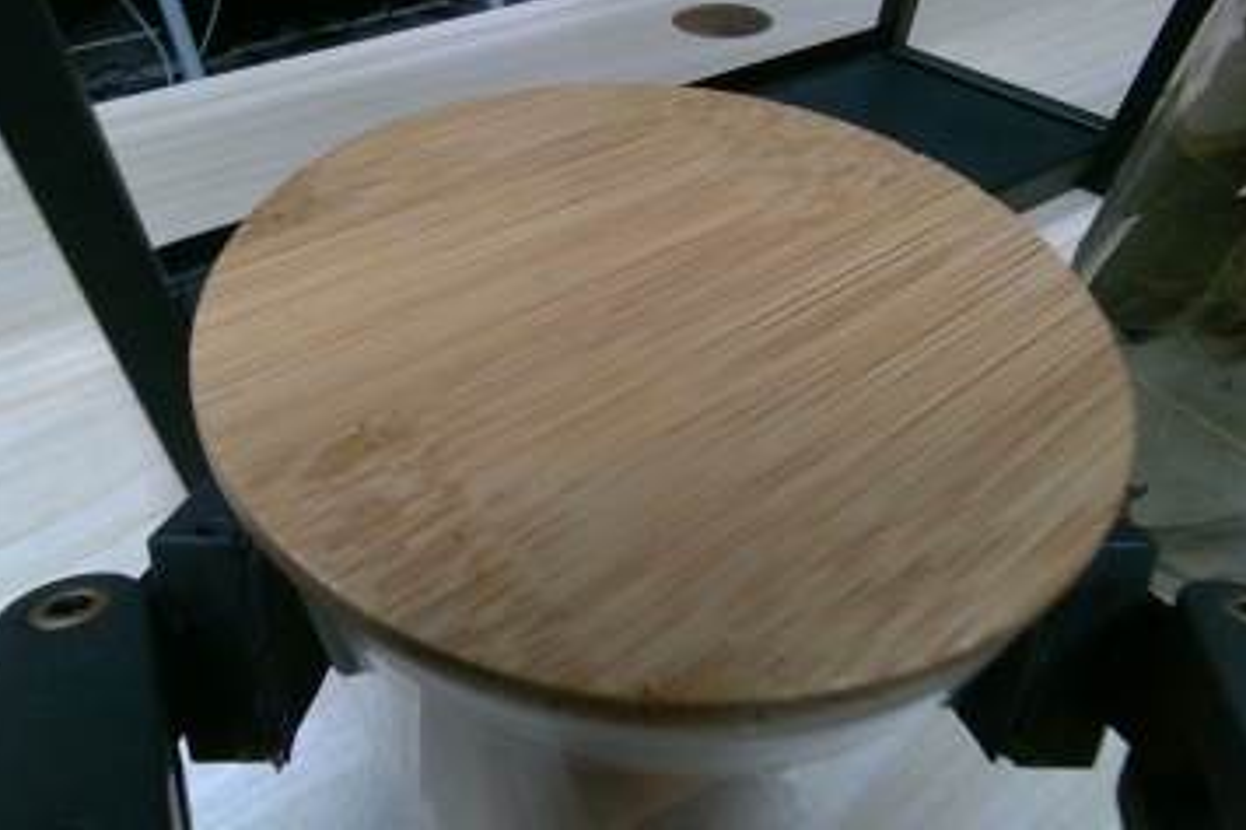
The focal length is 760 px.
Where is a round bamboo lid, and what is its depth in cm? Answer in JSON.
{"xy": [666, 407], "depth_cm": 4.7}
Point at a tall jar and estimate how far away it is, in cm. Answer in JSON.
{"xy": [1181, 257], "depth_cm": 11.2}
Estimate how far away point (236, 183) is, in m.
0.283
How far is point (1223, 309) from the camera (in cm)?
11.0
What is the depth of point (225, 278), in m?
0.054
